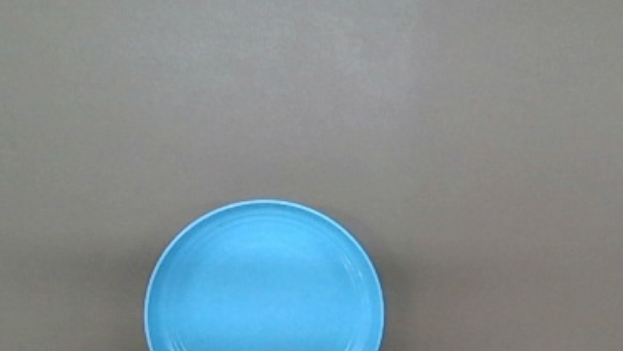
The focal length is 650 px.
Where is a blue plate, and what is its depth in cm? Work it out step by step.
Pixel: (263, 318)
Opposite edges: (145, 316), (382, 316)
Size in pixels = 382 - 145 = 237 px
True size ≈ 19.8 cm
Depth = focal length * true size / size in pixels = 650 * 19.8 / 237 = 54.3 cm
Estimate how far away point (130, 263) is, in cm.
54.4
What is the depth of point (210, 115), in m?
0.530
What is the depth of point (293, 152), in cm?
54.2
